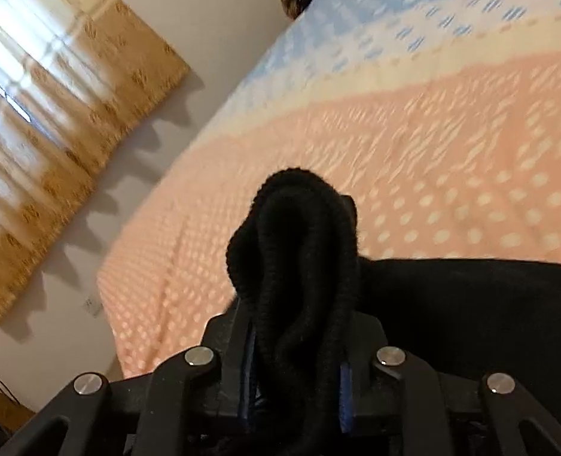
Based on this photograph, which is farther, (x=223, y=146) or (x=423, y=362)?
(x=223, y=146)

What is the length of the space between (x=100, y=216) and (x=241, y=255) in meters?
1.606

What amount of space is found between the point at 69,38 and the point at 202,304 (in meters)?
1.523

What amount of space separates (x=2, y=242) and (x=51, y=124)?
526 millimetres

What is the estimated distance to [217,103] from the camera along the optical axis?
69.91 inches

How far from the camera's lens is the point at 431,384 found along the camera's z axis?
67 mm

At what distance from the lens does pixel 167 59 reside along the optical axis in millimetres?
1565

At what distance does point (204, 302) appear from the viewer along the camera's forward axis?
0.368m

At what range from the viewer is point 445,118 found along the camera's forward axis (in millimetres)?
275

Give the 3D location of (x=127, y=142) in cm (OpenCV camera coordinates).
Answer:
(-69.4, -37.2, 154.0)

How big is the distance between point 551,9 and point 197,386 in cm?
41.1

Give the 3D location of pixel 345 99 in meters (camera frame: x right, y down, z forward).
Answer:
(0.082, -0.160, 0.436)

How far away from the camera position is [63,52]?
4.141 feet

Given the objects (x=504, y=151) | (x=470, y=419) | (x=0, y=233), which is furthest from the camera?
(x=0, y=233)

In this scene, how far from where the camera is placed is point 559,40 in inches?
8.54

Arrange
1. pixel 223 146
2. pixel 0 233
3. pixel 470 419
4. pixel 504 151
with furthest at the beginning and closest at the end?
pixel 0 233 > pixel 223 146 > pixel 504 151 > pixel 470 419

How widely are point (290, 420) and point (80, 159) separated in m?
1.564

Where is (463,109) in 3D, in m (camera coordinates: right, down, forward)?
(0.149, -0.093, 0.263)

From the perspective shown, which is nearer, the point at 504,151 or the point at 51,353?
the point at 504,151

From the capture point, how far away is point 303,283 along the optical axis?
89 millimetres

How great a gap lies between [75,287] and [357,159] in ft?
4.944

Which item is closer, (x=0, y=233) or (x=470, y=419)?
(x=470, y=419)

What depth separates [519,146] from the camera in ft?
0.646
